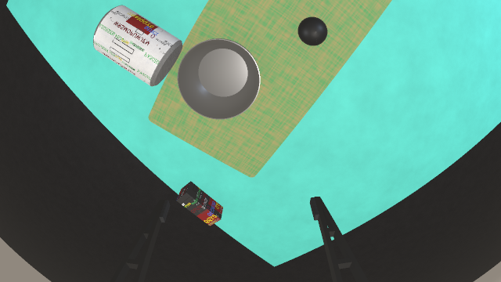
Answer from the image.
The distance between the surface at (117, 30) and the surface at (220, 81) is 164 millimeters.
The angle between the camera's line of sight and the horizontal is 61°.
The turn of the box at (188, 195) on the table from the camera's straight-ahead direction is 46°.
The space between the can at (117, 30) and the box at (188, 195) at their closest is 196 millimeters.
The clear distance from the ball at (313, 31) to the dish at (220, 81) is 67 millimeters.
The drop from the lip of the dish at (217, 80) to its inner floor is 44 millimeters.
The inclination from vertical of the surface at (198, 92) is 32°.
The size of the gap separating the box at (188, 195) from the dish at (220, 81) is 160 millimeters.
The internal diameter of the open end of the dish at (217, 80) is 106 millimeters.
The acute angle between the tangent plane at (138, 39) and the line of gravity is 59°.
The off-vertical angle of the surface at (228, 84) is 90°.
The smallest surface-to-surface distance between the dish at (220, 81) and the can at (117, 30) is 14 millimeters.
